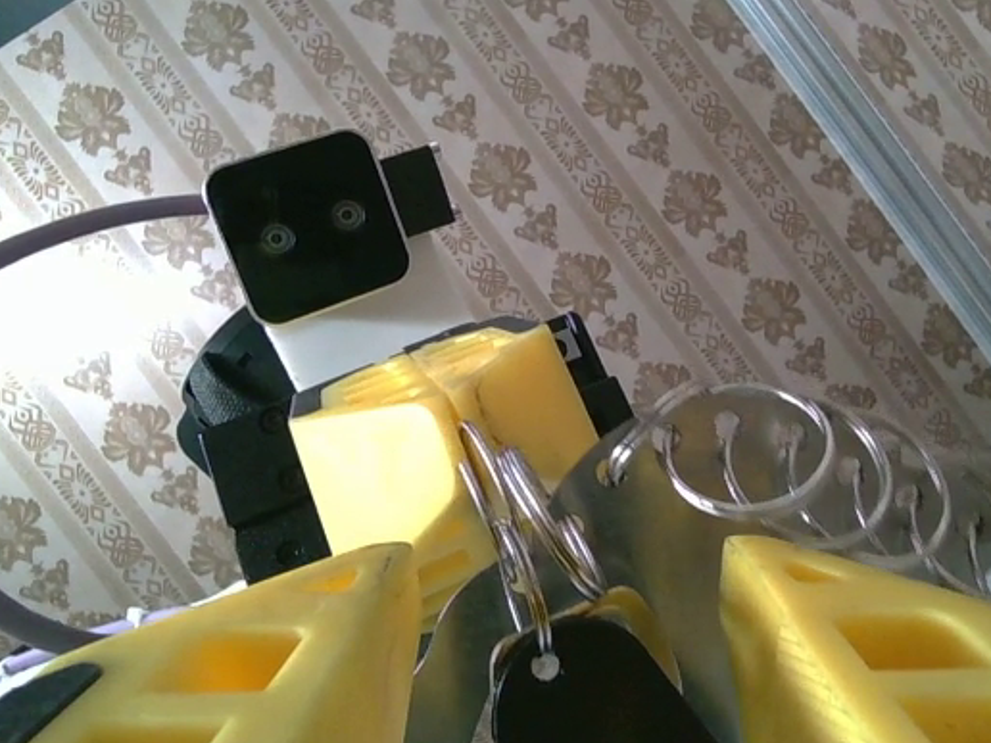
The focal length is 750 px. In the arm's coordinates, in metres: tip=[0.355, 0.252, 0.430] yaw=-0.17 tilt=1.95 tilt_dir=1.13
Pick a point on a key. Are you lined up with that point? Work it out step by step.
Key: pixel (565, 692)
Spot straight below the gripper: (632, 661)
Offset right in the image: about -0.009 m
Offset up in the image: about 0.000 m
Image right, in the arm's axes = (cos(yaw), sin(yaw)) = (cos(-0.17), sin(-0.17)) = (0.986, -0.169)
Image up, in the arm's axes = (-sin(yaw), cos(yaw)) = (0.169, 0.986)
Move = offset right * image right + offset up * image up = -0.009 * (0.986, -0.169) + 0.000 * (0.169, 0.986) = (-0.009, 0.002) m
New position = tip + move = (0.355, 0.252) + (-0.009, 0.002) = (0.346, 0.254) m
Length of the move = sqrt((-0.009)^2 + 0.002^2) = 0.009 m
Lined up (within 0.02 m)? 0.009 < 0.02, so yes
